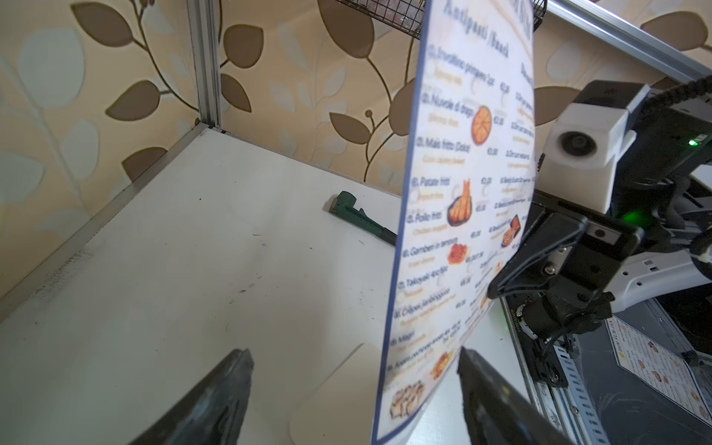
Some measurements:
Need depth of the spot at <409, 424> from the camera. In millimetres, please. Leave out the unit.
127
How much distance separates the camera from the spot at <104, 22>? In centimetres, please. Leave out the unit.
31.5
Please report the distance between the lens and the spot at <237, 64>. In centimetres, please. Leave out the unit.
53.3
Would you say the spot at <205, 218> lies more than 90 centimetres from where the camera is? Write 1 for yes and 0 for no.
0
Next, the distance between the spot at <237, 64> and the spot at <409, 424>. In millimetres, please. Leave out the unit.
645
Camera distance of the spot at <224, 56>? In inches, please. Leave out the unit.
20.7
